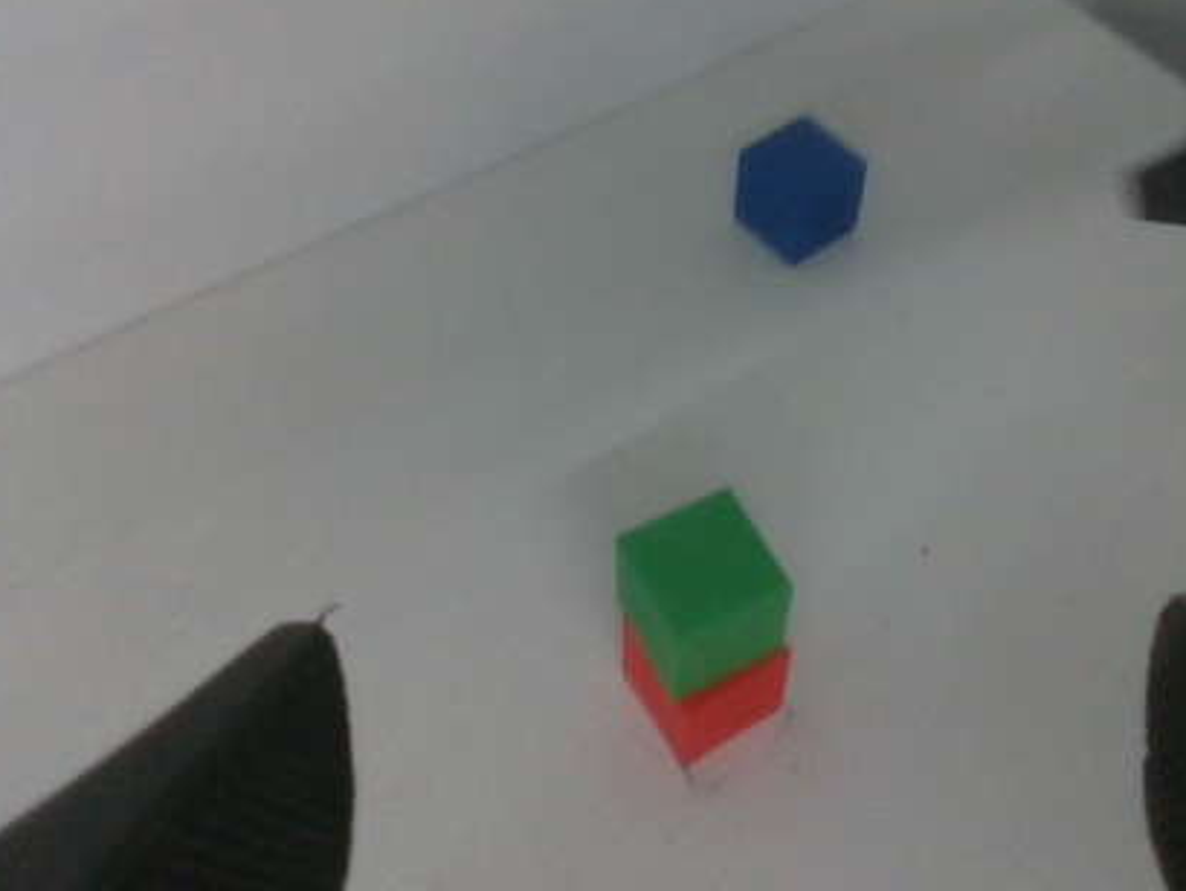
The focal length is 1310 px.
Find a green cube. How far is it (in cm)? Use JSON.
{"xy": [700, 584], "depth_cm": 48.6}
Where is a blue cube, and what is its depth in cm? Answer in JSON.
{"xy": [798, 166], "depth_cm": 71.6}
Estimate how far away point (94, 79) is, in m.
0.607
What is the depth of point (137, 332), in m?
0.701
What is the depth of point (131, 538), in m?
0.619
